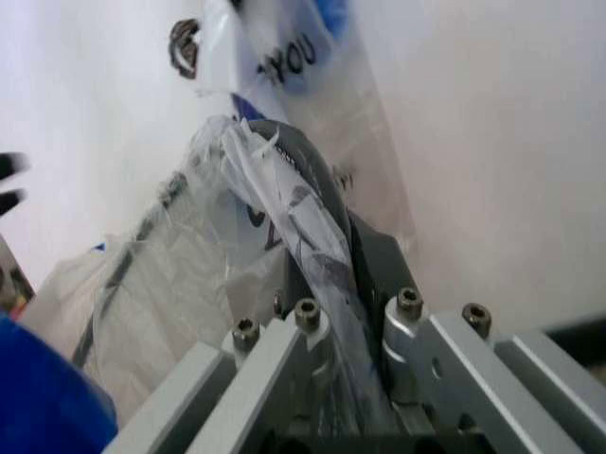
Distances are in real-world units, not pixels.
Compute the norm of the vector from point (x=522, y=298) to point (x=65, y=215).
~83.2 cm
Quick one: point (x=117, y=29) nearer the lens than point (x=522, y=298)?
no
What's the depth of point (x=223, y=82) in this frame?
Looks like 32.9 cm.
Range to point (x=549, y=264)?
Roughly 36.9 cm from the viewpoint.
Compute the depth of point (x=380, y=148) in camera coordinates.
Its depth is about 39.5 cm.
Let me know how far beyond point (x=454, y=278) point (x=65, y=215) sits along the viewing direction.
Depth difference is 23.9 cm.
